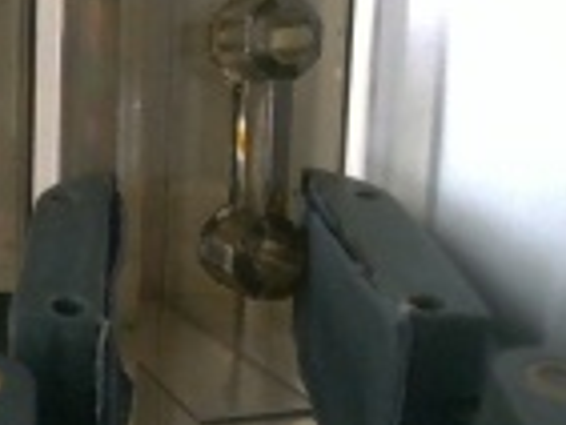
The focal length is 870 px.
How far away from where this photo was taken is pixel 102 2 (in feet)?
0.31

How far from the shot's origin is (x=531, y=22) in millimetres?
94

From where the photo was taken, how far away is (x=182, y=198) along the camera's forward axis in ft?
0.32

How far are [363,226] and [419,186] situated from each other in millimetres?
12

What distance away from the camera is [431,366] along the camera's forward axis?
0.235ft

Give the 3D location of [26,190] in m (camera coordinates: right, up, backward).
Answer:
(-0.033, 0.003, -0.109)

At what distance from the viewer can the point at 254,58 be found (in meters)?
0.09

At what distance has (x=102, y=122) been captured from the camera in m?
0.10

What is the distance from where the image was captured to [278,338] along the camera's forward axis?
98 millimetres

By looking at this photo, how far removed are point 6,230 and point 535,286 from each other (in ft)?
0.21

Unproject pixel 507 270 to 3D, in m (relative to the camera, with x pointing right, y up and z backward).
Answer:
(0.022, -0.006, -0.095)

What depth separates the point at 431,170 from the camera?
0.311 ft

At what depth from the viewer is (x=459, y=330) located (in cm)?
7.2

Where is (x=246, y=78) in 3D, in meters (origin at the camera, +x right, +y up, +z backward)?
(-0.004, 0.014, -0.094)

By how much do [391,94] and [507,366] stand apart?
38 mm

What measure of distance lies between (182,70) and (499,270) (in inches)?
1.55
